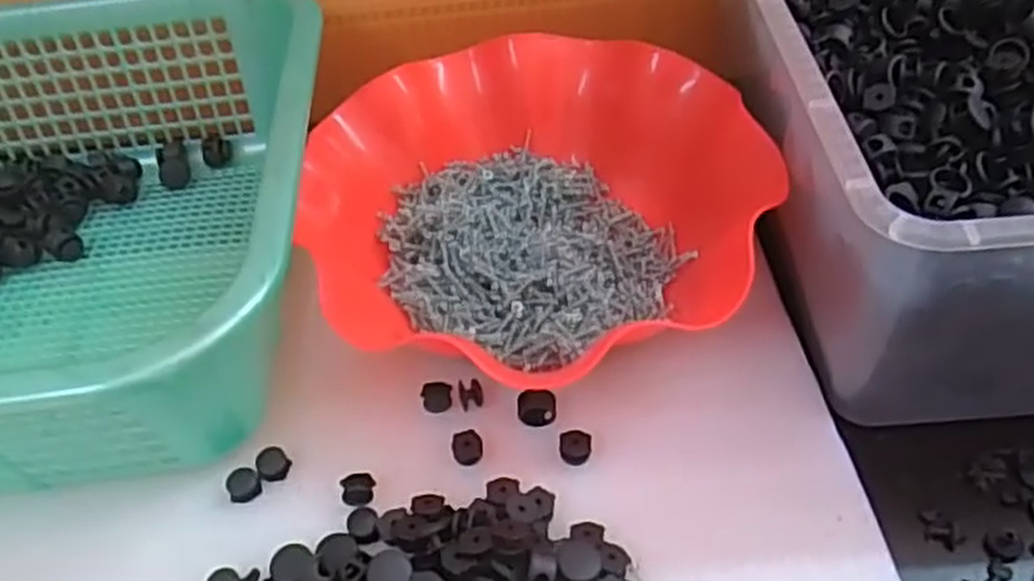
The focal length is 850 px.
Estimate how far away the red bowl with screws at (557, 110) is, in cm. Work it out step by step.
Opposite edges: (297, 199), (785, 199)
Actual span: about 24.0 cm
Apparent span = 785 - 297 = 488 px
Distance from the camera = focal length * actual span / apparent span = 850 * 24.0 / 488 = 41.8 cm
